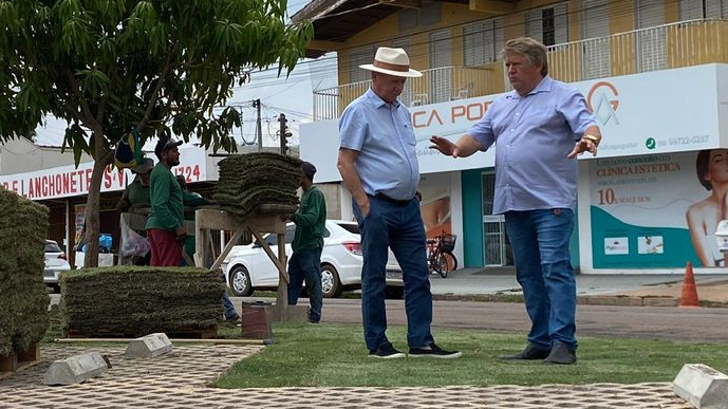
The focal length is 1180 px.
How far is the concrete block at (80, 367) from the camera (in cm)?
632.8
